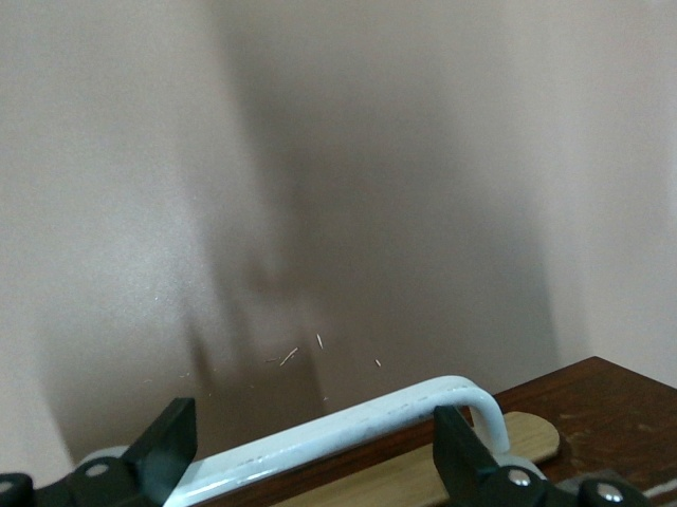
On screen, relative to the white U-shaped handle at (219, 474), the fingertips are higher.
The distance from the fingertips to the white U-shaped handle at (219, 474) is 46 millimetres.
